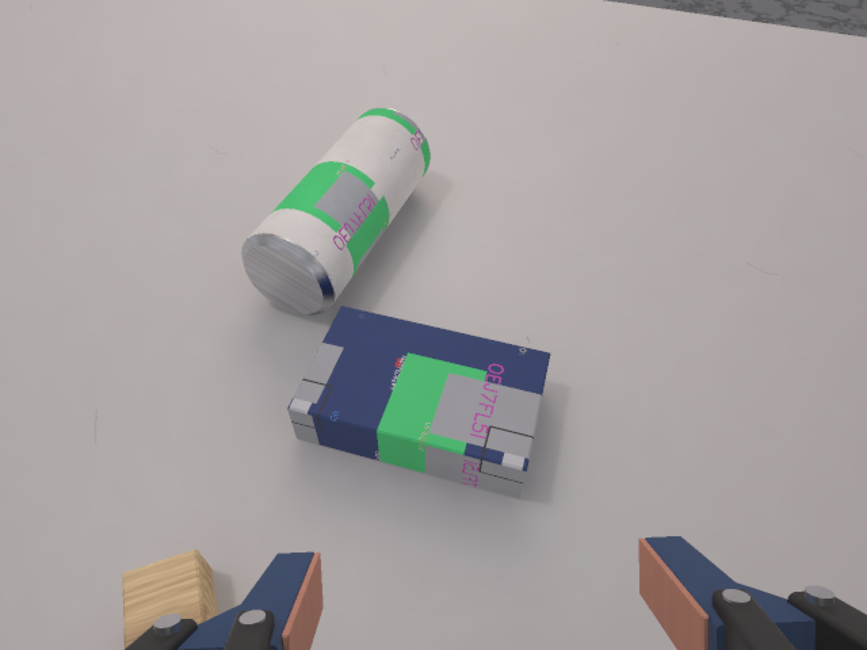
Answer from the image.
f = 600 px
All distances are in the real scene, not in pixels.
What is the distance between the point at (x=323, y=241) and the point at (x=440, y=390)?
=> 9 centimeters
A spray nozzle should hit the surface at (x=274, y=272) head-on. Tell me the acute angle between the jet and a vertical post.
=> 90°
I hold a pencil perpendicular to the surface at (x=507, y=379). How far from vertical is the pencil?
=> 0°
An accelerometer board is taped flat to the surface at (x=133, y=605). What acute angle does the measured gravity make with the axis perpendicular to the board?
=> 0°
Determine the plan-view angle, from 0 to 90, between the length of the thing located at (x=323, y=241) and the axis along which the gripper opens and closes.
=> 66°
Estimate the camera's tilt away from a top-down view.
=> 41°
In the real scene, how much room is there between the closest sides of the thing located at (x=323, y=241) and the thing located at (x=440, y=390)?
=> 1 centimeter
